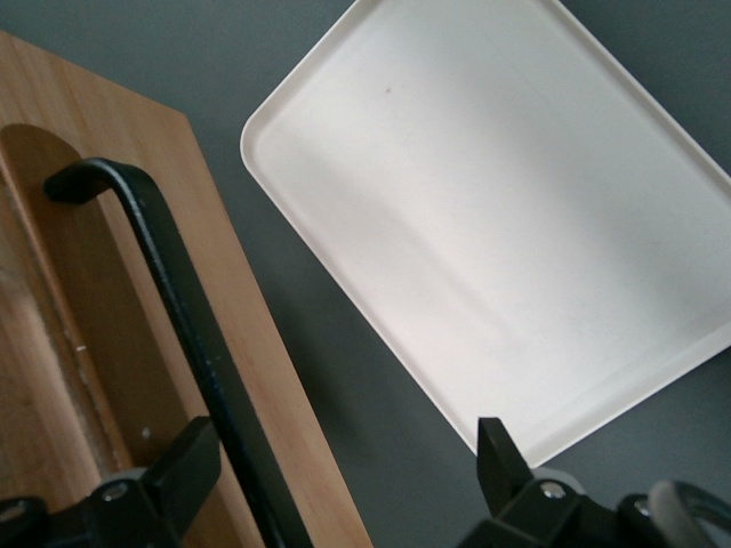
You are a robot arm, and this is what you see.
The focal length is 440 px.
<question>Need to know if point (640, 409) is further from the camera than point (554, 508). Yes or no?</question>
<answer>yes</answer>
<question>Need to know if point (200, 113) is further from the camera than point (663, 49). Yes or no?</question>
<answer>yes</answer>
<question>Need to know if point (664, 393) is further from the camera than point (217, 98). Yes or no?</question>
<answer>no</answer>
